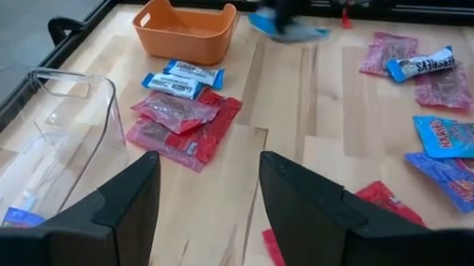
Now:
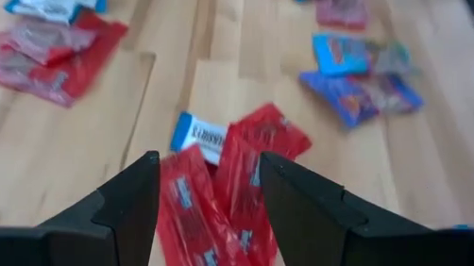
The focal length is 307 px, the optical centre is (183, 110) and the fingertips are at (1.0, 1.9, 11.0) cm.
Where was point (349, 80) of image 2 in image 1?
[458, 165]
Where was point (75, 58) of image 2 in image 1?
[201, 130]
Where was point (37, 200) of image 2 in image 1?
[181, 248]
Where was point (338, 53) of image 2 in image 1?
[443, 136]
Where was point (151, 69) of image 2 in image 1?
[265, 142]
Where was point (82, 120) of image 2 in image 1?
[211, 184]
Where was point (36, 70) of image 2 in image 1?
[171, 138]
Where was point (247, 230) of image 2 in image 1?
out of view
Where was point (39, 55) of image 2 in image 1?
[172, 125]
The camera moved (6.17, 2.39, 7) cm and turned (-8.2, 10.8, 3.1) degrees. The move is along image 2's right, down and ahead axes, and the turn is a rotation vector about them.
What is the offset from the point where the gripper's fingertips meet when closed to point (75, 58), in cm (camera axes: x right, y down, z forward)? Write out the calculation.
In image 1: (201, 130)
Lens distortion: small
Corrected for the turn = (201, 130) rotated by (8.2, -10.8, -3.1) degrees = (143, 86)
Parallax in x = 143 - 75 = 68 px
Pixels from centre = 143 - 183 = -40 px
Depth = (focal length * move right - pixels from centre * move ahead) / parallax = (307 * 6.17 - (-40) * 7) / 68 = (1894.19 - (-280)) / 68 = 2174.19 / 68 = 32.0 cm
Right of the camera = (x - centre x) * depth / focal length = (75 - 183) * 32.0 / 307 = -11.3 cm
Down from the camera = (y - centre y) * depth / focal length = (58 - 110) * 32.0 / 307 = -5.4 cm
From the fingertips = (right, down, depth) - fingertips = (-11.3, -5.4, 32.0) - (1.0, 1.9, 11.0) = (-12.3, -7.3, 21.0) cm
If I closed now, would that point be between the fingertips? no
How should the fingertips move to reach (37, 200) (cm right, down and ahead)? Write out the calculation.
In image 1: (181, 248)
Lens distortion: small
Corrected for the turn = (181, 248) rotated by (8.2, -10.8, -3.1) degrees = (130, 201)
Parallax in x = 130 - 37 = 93 px
Pixels from centre = 130 - 183 = -53 px
Depth = (focal length * move right - pixels from centre * move ahead) / parallax = (307 * 6.17 - (-53) * 7) / 93 = (1894.19 - (-371)) / 93 = 2265.19 / 93 = 24.4 cm
Right of the camera = (x - centre x) * depth / focal length = (37 - 183) * 24.4 / 307 = -11.6 cm
Down from the camera = (y - centre y) * depth / focal length = (200 - 110) * 24.4 / 307 = 7.2 cm
From the fingertips = (right, down, depth) - fingertips = (-11.6, 7.2, 24.4) - (1.0, 1.9, 11.0) = (-12.6, 5.3, 13.4) cm
If I closed now, would that point be between the fingertips? no
